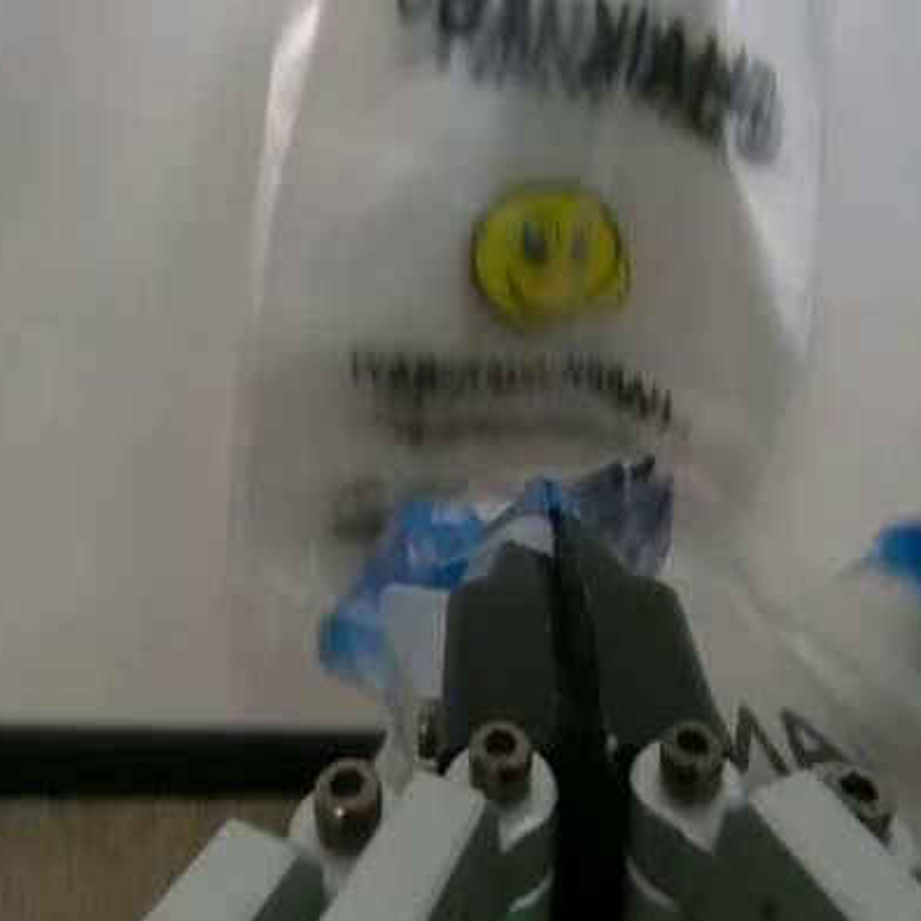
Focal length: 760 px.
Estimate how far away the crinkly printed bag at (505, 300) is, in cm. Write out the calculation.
Actual size ≈ 30.1 cm
Edge pixels: (255, 300), (807, 300)
Size in pixels = 807 − 255 = 552 px
Distance = focal length × actual size / size in pixels = 760 × 30.1 / 552 = 41.4 cm
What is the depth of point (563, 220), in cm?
41.0
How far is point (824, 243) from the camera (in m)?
0.512
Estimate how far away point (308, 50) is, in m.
0.336
